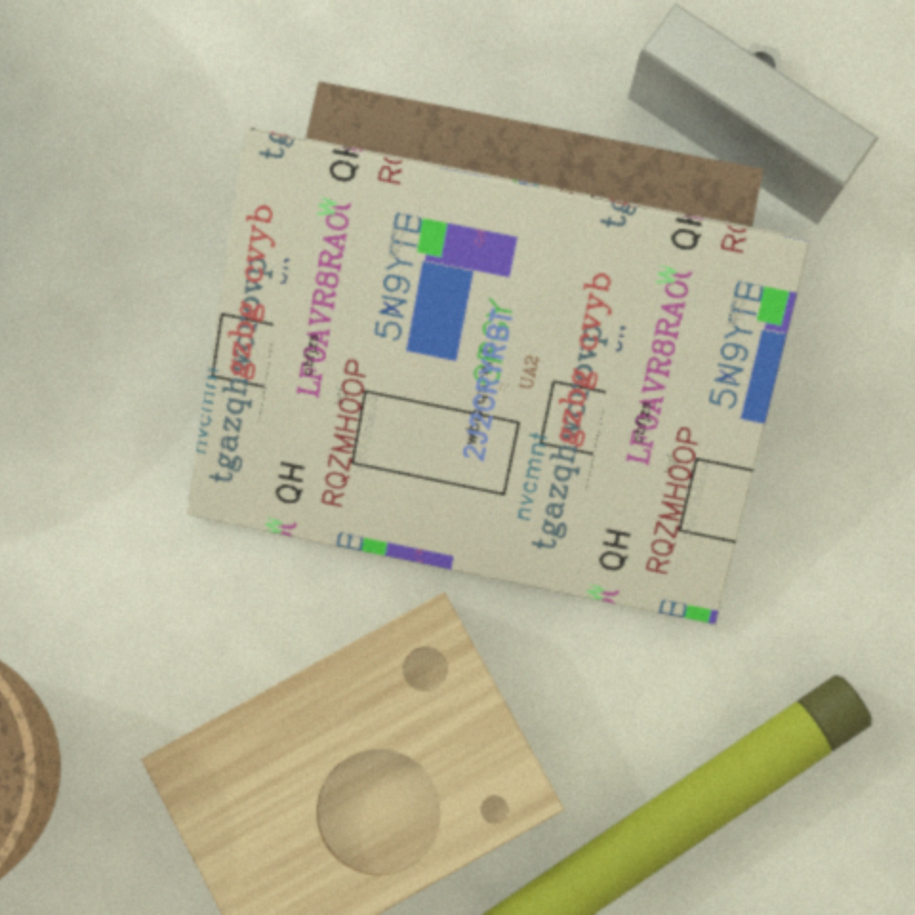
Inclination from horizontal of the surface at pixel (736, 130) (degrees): 90
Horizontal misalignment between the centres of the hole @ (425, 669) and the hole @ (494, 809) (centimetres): 4.1
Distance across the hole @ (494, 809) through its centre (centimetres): 0.7
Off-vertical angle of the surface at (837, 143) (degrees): 90
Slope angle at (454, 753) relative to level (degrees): 0
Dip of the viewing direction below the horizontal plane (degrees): 82
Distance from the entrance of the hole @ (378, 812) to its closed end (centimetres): 0.9
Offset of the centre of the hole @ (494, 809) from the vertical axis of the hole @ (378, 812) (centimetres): 3.1
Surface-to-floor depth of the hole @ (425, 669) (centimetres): 0.6
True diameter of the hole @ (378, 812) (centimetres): 3.3
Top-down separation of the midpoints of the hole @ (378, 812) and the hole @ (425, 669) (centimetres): 3.9
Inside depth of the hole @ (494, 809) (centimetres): 0.4
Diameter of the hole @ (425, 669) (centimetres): 1.2
